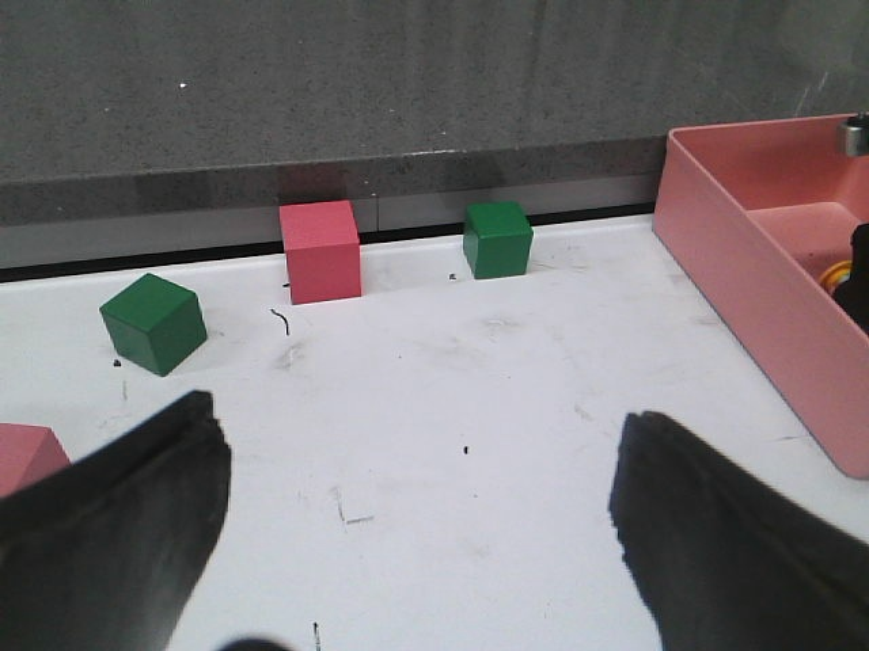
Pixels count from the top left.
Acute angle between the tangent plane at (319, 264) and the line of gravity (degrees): 2
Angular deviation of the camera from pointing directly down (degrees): 45
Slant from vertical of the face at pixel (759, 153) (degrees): 1
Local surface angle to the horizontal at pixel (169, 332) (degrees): 88
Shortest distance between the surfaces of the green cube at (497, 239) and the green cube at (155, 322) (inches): 9
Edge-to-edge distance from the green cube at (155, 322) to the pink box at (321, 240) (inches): 3
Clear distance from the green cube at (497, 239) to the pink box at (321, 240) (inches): 4
